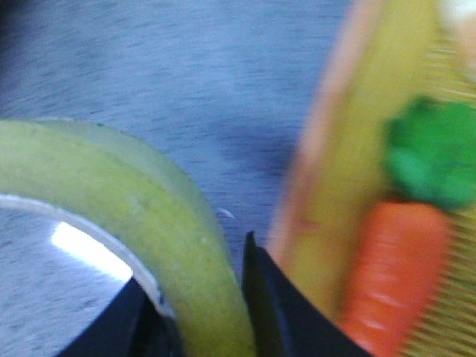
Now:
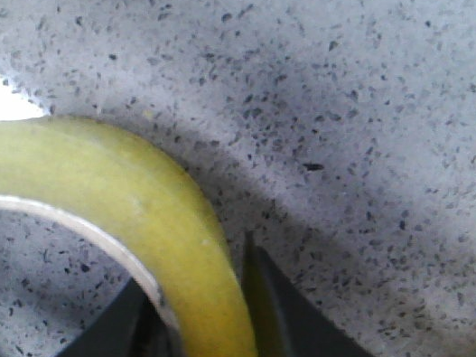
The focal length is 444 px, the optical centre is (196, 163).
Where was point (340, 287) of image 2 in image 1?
hidden
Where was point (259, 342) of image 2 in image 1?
on the gripper
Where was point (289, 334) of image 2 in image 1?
on the gripper
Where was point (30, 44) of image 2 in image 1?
hidden
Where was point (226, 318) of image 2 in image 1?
moved
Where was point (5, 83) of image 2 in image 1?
hidden
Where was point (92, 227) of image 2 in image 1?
moved
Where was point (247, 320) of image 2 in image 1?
on the gripper
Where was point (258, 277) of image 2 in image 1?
on the gripper
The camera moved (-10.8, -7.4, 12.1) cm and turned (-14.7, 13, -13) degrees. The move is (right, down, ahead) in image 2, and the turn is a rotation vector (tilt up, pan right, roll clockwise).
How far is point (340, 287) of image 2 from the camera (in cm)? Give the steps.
Match in image 1: hidden, so can't triangulate
Depth by eye ≈ 14.7 cm
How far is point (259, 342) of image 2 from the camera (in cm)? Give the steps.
Match in image 1: it moves with the camera, so can't triangulate
Depth by eye ≈ 9.3 cm
